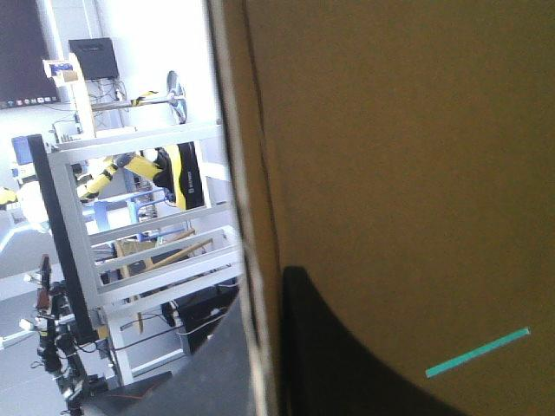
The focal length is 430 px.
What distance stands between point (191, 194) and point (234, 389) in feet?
10.169

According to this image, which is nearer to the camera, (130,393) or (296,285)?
(296,285)

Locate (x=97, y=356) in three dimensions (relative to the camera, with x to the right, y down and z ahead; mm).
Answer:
(-877, 845, 2150)

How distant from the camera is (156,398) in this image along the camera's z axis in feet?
0.208

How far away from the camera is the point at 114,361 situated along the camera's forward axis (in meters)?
2.093

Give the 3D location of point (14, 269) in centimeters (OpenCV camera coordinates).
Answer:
(-207.4, 66.6, 345.8)

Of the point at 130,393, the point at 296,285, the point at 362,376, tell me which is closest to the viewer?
the point at 362,376

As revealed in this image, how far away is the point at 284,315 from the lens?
0.101 m

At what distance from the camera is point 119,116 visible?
3.761 meters

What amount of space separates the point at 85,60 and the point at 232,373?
4.174 m

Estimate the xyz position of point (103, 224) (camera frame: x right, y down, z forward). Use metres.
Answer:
(-1.333, 0.292, 3.368)

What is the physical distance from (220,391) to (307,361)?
16 mm

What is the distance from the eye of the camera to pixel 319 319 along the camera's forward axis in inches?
3.46

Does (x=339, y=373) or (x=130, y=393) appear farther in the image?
(x=130, y=393)

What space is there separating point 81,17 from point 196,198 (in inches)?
78.84

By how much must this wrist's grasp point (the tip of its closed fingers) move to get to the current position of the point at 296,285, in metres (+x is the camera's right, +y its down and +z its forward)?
(0.004, -0.008, -0.017)

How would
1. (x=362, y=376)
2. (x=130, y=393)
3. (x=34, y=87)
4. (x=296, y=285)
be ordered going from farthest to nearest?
(x=34, y=87), (x=130, y=393), (x=296, y=285), (x=362, y=376)

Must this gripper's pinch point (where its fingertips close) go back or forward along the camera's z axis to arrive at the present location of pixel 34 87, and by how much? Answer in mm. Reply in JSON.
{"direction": "forward", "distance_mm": 3429}

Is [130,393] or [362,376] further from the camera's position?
[130,393]

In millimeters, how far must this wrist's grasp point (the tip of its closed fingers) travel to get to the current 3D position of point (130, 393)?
2008

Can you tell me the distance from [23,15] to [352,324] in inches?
163.94

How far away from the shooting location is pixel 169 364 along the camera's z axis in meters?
2.391

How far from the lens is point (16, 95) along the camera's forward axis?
348.6cm

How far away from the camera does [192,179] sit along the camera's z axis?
3.084 m

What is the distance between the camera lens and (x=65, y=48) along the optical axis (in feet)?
12.077
